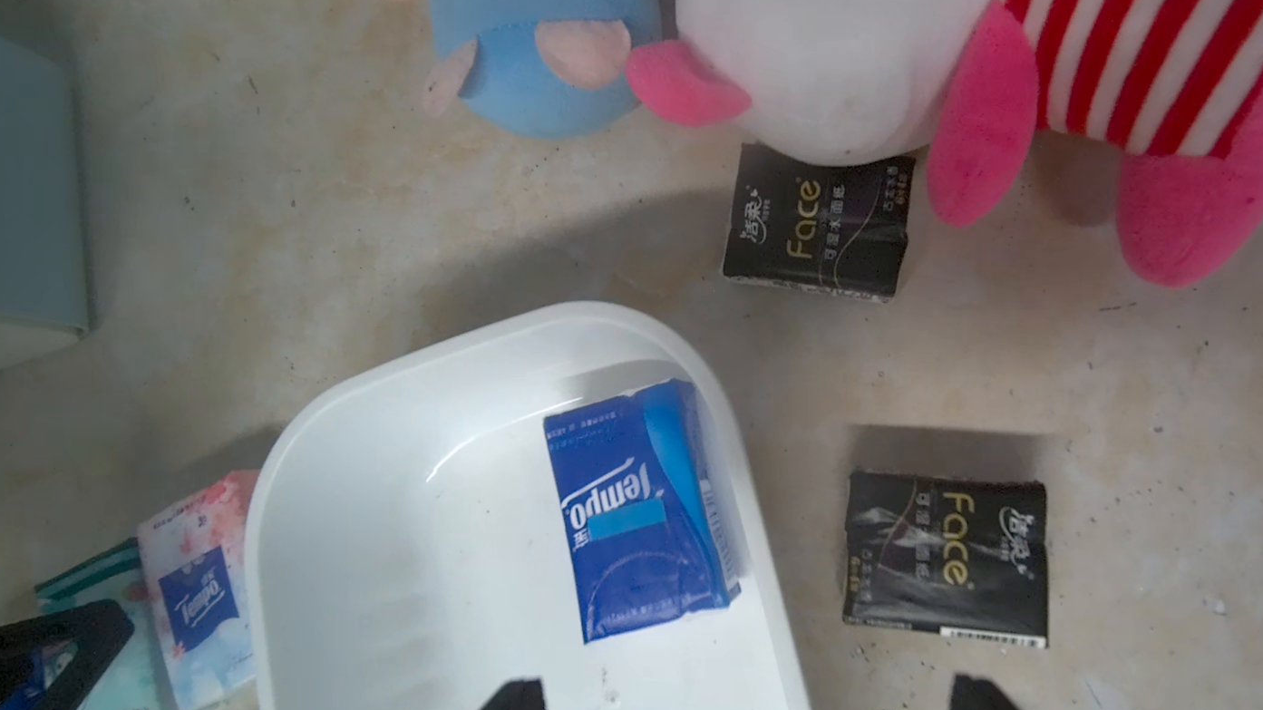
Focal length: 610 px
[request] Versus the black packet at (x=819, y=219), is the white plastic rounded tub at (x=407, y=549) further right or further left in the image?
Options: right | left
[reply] left
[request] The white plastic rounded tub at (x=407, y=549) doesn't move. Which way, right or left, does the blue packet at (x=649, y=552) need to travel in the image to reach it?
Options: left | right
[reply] left
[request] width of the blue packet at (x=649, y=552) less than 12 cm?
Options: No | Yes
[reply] Yes
